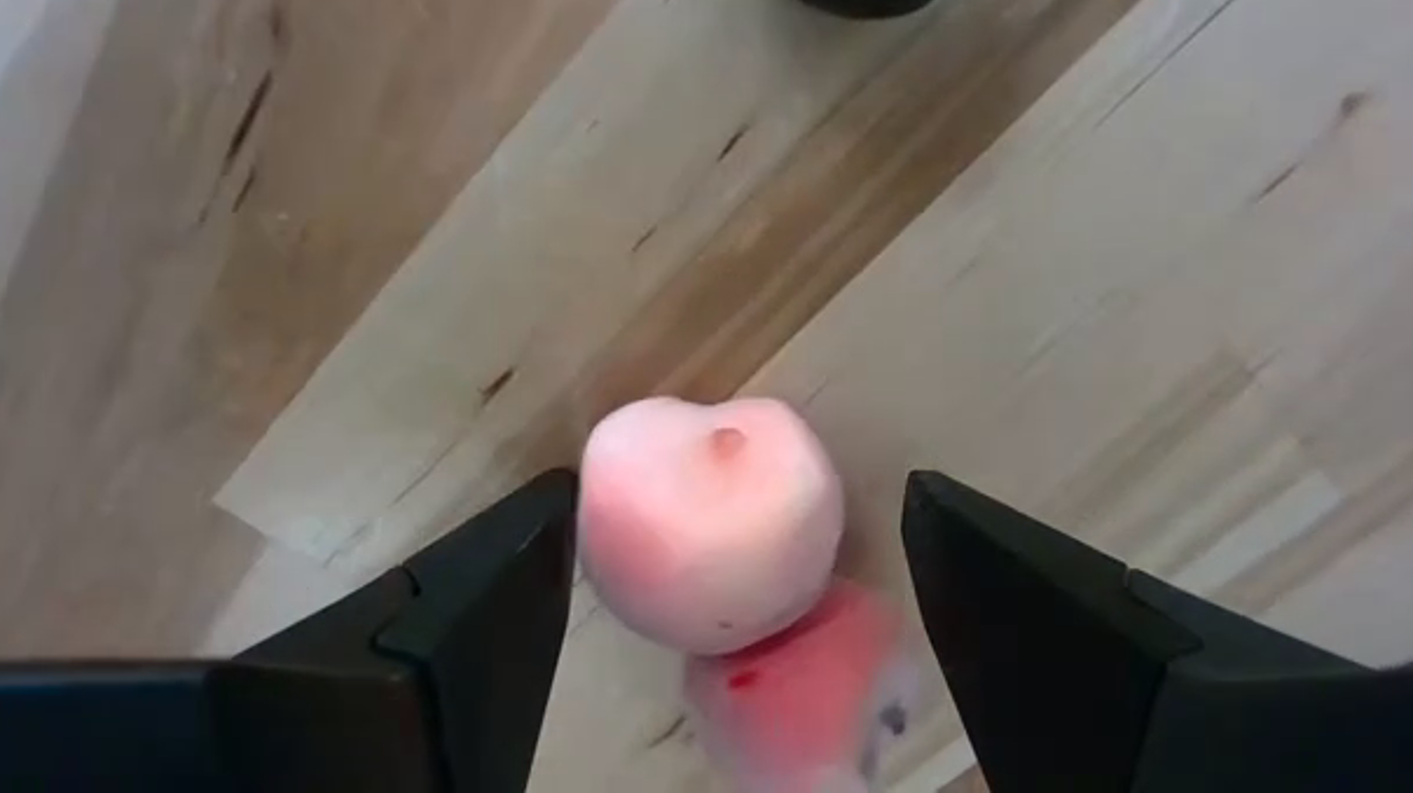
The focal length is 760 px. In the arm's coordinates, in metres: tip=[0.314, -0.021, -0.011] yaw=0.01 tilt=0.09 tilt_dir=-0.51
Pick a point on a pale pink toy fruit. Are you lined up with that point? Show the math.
Pale pink toy fruit: at (710, 525)
Where the gripper would land: (755, 510)
Offset right in the image ≈ -0.010 m
Offset up in the image ≈ 0.013 m
Image right, in the arm's axes = (cos(yaw), sin(yaw)) = (cos(0.01), sin(0.01)) = (1.000, 0.010)
Image up, in the arm's axes = (-sin(yaw), cos(yaw)) = (-0.010, 1.000)
Move = offset right * image right + offset up * image up = -0.010 * (1.000, 0.010) + 0.013 * (-0.010, 1.000) = (-0.010, 0.013) m
Target = tip + move = (0.314, -0.021) + (-0.010, 0.013) = (0.304, -0.008) m
Length of the move = sqrt((-0.010)^2 + 0.013^2) = 0.016 m
Lined up (within 0.02 m)? 0.016 < 0.02, so yes
